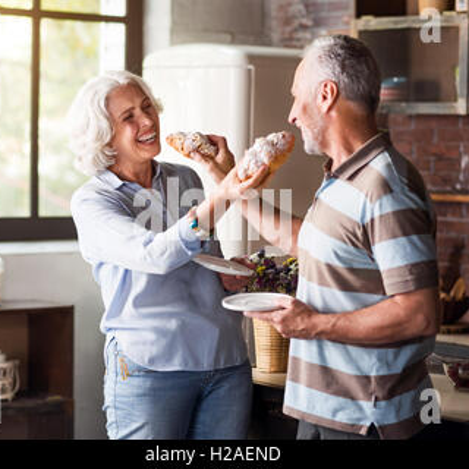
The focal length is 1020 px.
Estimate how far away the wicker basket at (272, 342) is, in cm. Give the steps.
Endpoints: (266, 322), (269, 373)
Physical size ≈ 14.7 cm
Apparent size = √((269 - 266)² + (373 - 322)²) = 51 px
Depth = focal length × physical size / apparent size = 1020 × 14.7 / 51 = 294.0 cm
